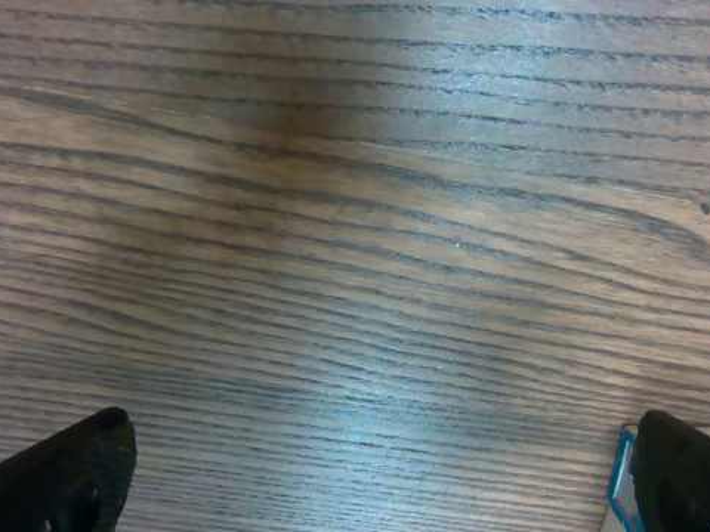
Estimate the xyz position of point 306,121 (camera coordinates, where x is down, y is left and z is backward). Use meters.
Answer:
(-0.036, 0.012, -0.121)

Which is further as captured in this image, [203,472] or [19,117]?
[203,472]

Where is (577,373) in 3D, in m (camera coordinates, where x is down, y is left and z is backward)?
(0.032, -0.067, -0.140)

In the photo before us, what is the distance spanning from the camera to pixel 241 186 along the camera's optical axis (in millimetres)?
126

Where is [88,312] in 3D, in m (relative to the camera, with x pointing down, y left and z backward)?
(0.013, 0.074, -0.136)

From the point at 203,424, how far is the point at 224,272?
4.9 centimetres

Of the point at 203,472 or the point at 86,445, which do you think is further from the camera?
the point at 203,472

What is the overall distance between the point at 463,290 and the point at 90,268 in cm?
10.2

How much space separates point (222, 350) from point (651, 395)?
130mm

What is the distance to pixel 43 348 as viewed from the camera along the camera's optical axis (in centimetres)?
14.0

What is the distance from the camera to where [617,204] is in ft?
0.413

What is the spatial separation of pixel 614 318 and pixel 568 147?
0.170ft

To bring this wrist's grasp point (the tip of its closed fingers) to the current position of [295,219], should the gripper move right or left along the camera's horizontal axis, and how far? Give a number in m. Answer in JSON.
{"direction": "left", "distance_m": 0.019}

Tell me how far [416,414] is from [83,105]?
0.123 metres

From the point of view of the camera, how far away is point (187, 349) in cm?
13.9

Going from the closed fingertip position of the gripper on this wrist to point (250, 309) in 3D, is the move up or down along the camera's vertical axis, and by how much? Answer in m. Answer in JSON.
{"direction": "up", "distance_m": 0.022}

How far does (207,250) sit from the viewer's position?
131 mm

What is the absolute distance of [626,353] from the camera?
0.138 meters

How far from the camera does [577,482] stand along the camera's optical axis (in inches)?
5.97

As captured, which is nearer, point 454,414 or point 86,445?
point 86,445

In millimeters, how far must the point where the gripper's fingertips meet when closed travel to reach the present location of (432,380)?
50

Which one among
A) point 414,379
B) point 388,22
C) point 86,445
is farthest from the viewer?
point 414,379

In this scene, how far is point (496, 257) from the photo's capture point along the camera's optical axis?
13.1cm

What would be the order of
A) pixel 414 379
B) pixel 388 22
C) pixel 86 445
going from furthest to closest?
pixel 414 379 → pixel 388 22 → pixel 86 445

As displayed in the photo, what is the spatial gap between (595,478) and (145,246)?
0.507 feet

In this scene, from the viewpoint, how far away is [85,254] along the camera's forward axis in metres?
0.132

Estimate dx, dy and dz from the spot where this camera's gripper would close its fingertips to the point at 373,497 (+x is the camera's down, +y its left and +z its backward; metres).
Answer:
(0.040, -0.003, -0.058)
